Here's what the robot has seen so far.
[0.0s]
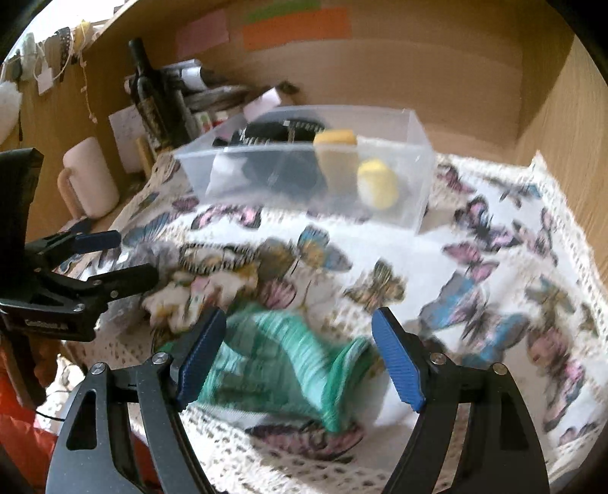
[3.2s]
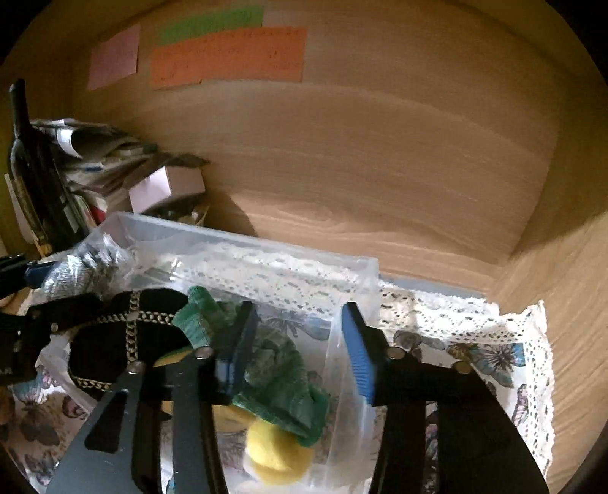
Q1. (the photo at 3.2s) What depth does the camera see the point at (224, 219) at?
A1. Roughly 311 mm

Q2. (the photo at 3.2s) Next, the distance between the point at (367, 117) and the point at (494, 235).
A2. Roughly 220 mm

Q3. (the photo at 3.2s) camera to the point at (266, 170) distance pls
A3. Roughly 259 mm

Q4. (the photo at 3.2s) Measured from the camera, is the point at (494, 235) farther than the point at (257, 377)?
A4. Yes

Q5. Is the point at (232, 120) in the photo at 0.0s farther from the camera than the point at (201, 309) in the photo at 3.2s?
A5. Yes

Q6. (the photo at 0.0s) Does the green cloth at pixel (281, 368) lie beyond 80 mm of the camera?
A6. Yes

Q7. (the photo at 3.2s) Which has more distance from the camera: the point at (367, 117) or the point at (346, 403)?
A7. The point at (367, 117)

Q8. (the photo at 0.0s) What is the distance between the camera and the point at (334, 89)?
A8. Roughly 346 mm

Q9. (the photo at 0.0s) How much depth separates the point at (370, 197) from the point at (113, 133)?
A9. Roughly 136 mm

